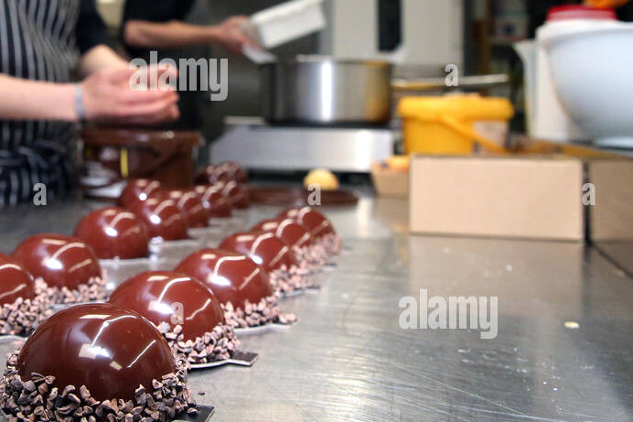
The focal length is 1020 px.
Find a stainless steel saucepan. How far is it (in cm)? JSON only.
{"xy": [344, 89], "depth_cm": 169.1}
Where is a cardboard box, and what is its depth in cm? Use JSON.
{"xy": [498, 196], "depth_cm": 108.9}
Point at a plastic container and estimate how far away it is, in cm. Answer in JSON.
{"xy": [540, 72], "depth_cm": 142.8}
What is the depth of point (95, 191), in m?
1.285
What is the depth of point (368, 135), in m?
1.695
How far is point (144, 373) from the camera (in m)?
0.607
